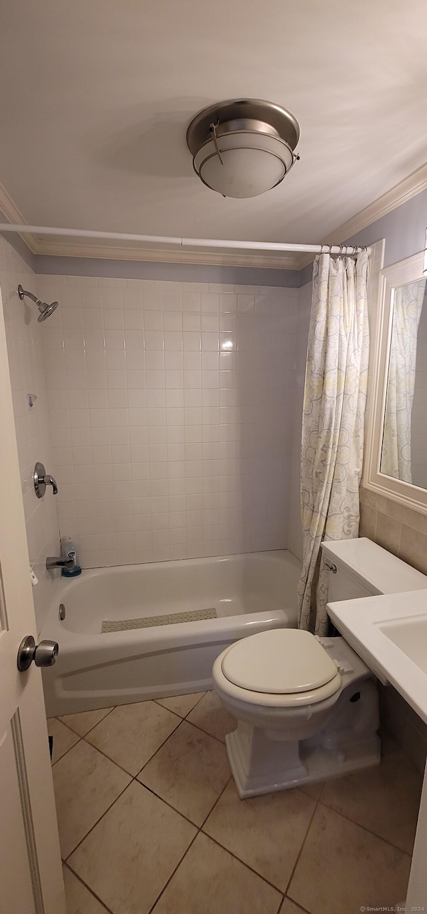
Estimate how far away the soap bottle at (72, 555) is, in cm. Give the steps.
Opposite edges: (70, 540), (71, 578)
Physical span ≈ 22.8 cm
Span in the image = sqrt((71 - 70)^2 + (578 - 540)^2) = 38 px
Focal length ≈ 370 px
Distance from the camera = focal length * physical span / span in the image = 370 * 22.8 / 38 = 222.0 cm
